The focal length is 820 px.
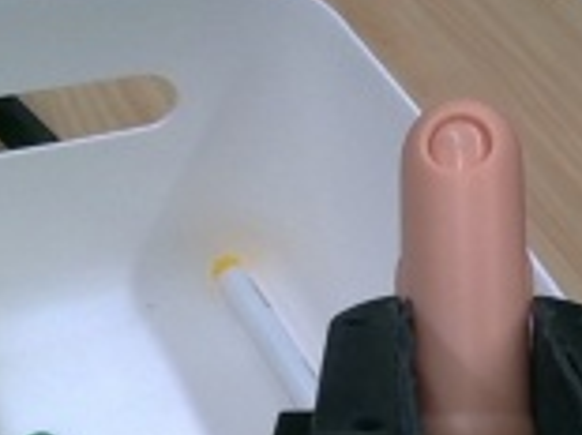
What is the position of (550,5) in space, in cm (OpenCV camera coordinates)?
(18.9, -15.4, 59.3)

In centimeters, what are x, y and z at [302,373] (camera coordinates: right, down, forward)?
(0.5, 6.4, 33.5)

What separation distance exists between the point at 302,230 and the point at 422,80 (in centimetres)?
20.5

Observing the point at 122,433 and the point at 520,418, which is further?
the point at 122,433

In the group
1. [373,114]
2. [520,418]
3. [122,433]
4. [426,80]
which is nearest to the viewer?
[520,418]

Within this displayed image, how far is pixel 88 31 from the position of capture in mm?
286

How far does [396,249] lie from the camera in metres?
0.287

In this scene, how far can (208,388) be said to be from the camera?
1.121ft

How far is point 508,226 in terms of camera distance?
0.369 ft

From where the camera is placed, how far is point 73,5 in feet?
0.908

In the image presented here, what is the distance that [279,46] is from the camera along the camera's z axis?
30.7 centimetres

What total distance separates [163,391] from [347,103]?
0.464 ft

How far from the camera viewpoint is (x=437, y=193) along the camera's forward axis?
112 mm

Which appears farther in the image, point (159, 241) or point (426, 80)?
point (426, 80)

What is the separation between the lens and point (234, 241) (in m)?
0.371

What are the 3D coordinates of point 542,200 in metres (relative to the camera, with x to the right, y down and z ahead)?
(0.143, -0.010, 0.453)

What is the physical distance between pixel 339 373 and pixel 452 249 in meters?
0.031

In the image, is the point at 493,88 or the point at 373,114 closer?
the point at 373,114

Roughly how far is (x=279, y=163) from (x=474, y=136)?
0.221 m

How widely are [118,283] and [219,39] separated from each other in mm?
120

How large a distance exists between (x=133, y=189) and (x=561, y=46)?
34.9cm

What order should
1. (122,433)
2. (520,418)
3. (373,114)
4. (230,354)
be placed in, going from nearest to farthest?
(520,418)
(373,114)
(122,433)
(230,354)

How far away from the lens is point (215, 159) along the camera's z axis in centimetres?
34.5
